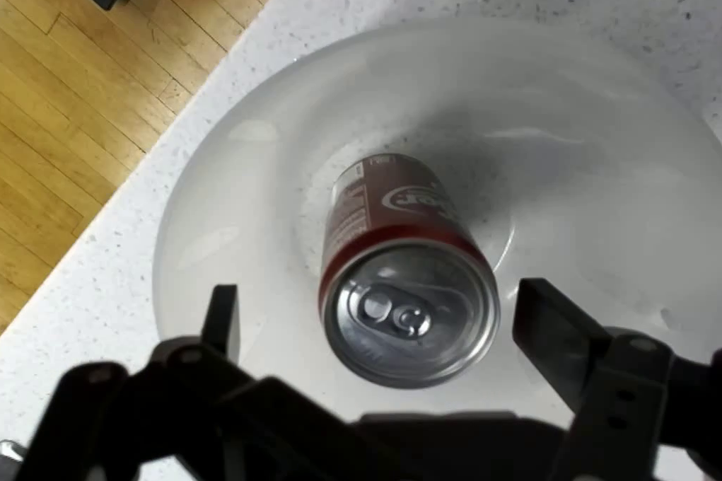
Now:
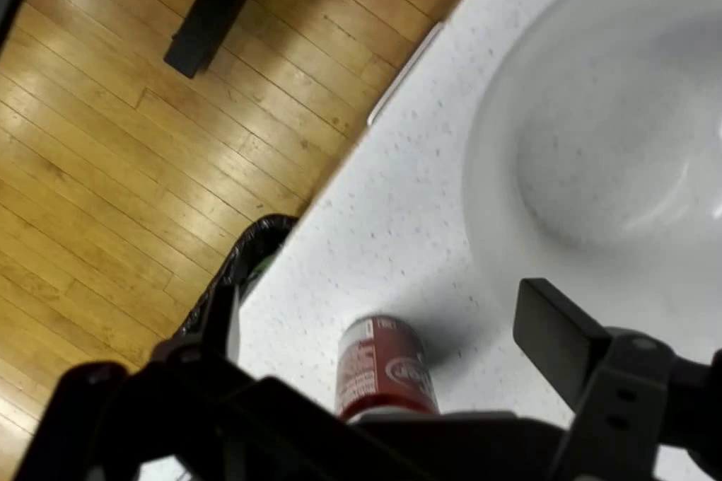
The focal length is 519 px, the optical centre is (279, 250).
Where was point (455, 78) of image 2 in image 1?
[226, 118]
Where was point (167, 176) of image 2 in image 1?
[79, 113]
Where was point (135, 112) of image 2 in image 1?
[46, 38]
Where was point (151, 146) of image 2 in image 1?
[63, 79]
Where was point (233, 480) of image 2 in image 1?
on the gripper
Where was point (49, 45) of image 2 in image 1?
out of view
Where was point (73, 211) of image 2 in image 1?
out of view
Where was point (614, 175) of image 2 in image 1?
hidden
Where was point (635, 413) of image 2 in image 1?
on the gripper
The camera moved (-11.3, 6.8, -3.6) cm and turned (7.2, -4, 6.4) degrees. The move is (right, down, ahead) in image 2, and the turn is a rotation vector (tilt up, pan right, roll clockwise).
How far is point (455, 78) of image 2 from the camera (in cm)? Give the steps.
Match in image 1: (226, 118)
Lens distortion: small
Without the rotation = (226, 118) rotated by (-7.2, 4, -6.4) degrees = (253, 191)
Disparity in x = 253 - 455 = -202 px
Pixels from centre = 253 - 279 = -26 px
Depth = (focal length × move right - pixels from centre × move ahead) / disparity = (519 × (-11.3) - (-26) × (-3.6)) / (-202) = (-5864.7 - 93.6) / (-202) = -5958.3 / (-202) = 29.5 cm
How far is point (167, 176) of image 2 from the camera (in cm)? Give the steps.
Match in image 1: (79, 113)
Lens distortion: small
Without the rotation = (79, 113) rotated by (-7.2, 4, -6.4) degrees = (114, 203)
Disparity in x = 114 - 167 = -53 px
Pixels from centre = 114 - 279 = -165 px
Depth = (focal length × move right - pixels from centre × move ahead) / disparity = (519 × (-11.3) - (-165) × (-3.6)) / (-53) = (-5864.7 - 594) / (-53) = -6458.7 / (-53) = 121.9 cm
